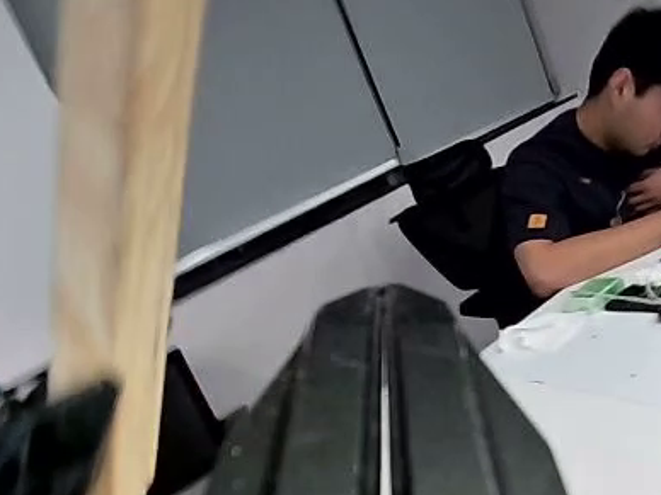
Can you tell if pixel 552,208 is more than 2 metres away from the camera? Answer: no
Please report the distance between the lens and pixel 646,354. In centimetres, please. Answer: 59.5 centimetres
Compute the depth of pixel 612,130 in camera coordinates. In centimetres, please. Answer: 102.3 centimetres
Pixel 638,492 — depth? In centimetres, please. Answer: 41.1 centimetres
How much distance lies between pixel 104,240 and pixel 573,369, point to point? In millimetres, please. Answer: 627 millimetres
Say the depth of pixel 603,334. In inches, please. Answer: 26.9 inches
